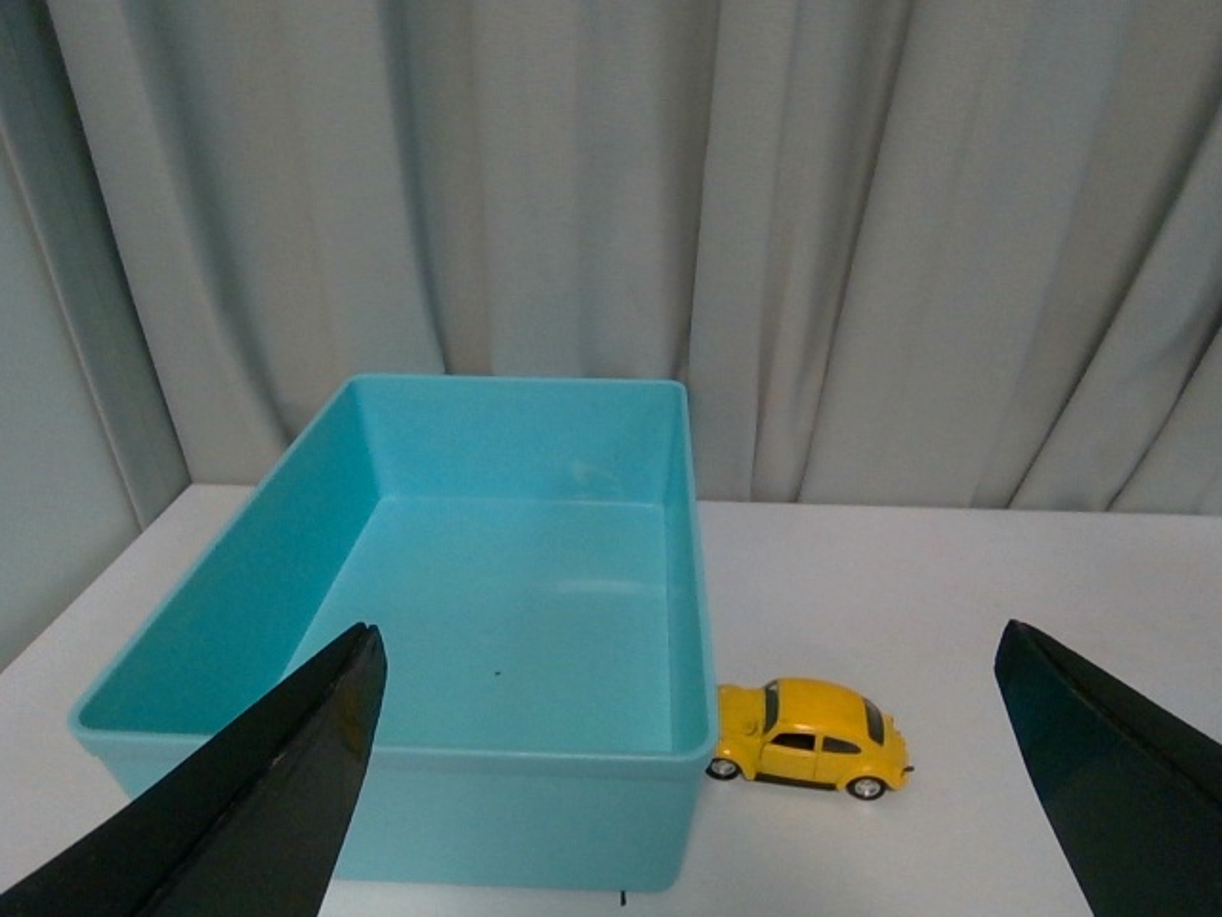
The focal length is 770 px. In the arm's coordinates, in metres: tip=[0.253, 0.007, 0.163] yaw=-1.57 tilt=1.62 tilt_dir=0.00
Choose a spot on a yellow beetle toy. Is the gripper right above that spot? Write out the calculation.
Yellow beetle toy: pixel (802, 734)
Going straight down, the gripper lands: below the image
Gap right in the image ≈ 0.088 m
Gap up in the image ≈ 0.179 m
Image right, in the arm's axes = (cos(yaw), sin(yaw)) = (cos(-1.57), sin(-1.57)) = (0.001, -1.000)
Image up, in the arm's axes = (-sin(yaw), cos(yaw)) = (1.000, 0.001)
Move = gap right × image right + gap up × image up = 0.088 × (0.001, -1.000) + 0.179 × (1.000, 0.001) = (0.179, -0.088) m
New position = tip + move = (0.253, 0.007) + (0.179, -0.088) = (0.432, -0.081) m
Distance to move = √(0.179² + (-0.088)²) = 0.199 m
Lined up (within 0.02 m)? 0.199 ≥ 0.02, so no
